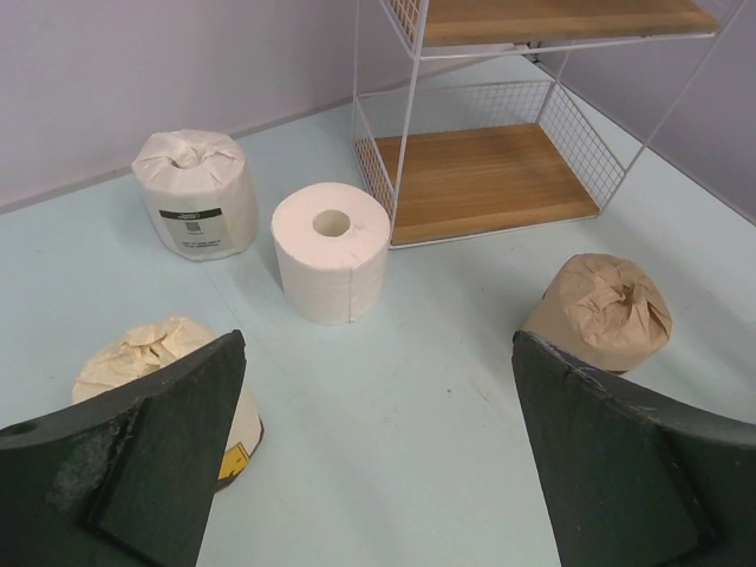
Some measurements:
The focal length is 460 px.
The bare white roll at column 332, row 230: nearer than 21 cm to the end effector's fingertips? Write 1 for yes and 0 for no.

0

